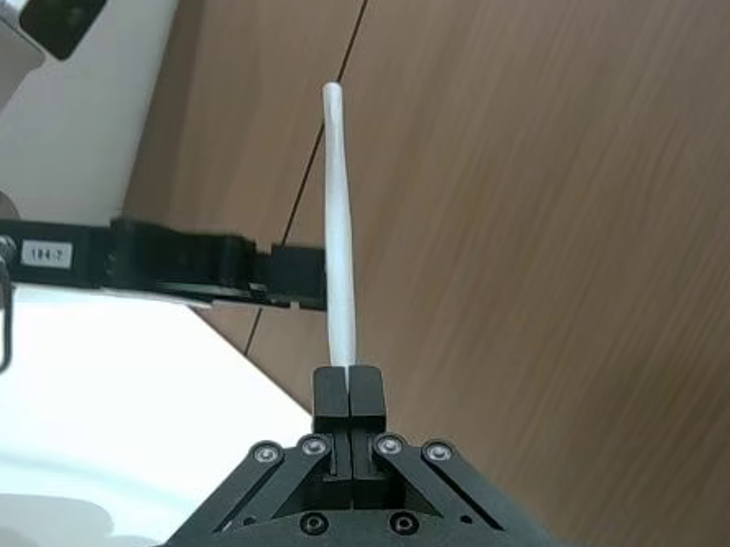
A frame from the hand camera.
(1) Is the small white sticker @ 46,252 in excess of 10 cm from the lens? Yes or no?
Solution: Yes.
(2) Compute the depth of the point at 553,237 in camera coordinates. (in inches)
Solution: 20.7 in or so.
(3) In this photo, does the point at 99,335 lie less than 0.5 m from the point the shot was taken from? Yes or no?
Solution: No.
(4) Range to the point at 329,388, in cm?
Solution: 17.0 cm.
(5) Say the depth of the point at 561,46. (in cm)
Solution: That's 55.6 cm.
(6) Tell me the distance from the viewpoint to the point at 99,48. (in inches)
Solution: Maybe 43.1 in.
